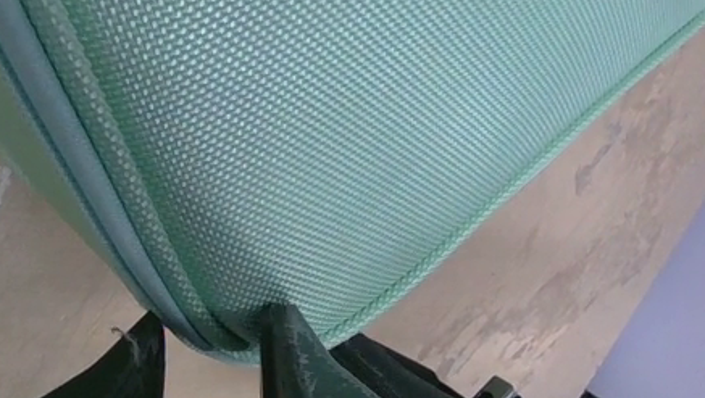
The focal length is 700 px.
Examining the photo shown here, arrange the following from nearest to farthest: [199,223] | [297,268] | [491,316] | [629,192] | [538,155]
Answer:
[199,223], [297,268], [538,155], [491,316], [629,192]

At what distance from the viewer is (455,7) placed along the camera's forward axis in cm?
14.5

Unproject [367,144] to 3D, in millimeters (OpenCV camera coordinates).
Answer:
(2, -11, 143)

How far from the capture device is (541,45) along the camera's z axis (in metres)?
0.173

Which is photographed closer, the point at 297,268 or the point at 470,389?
the point at 297,268

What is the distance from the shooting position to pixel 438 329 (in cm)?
45.6

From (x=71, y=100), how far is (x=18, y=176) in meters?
0.110

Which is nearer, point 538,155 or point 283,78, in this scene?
point 283,78

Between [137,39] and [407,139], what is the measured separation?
0.069 m

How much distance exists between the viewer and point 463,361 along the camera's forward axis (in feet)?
1.694

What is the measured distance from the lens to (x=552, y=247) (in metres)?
0.532

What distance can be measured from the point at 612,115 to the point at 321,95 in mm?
405

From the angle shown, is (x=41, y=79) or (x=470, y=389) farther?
(x=470, y=389)

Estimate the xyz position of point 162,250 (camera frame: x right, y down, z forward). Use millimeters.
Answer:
(-33, 9, 117)

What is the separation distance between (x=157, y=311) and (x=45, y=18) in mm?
60

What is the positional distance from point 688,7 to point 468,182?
9.8 cm

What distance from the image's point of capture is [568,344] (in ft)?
2.261

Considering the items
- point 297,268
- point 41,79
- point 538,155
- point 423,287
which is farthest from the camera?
point 423,287

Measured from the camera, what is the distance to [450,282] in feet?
1.429

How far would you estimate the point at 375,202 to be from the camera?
6.03 inches

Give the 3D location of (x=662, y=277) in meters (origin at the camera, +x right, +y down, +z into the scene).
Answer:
(0.353, 0.091, 0.850)

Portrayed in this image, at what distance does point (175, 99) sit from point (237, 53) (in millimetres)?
13

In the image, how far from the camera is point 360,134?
0.461ft
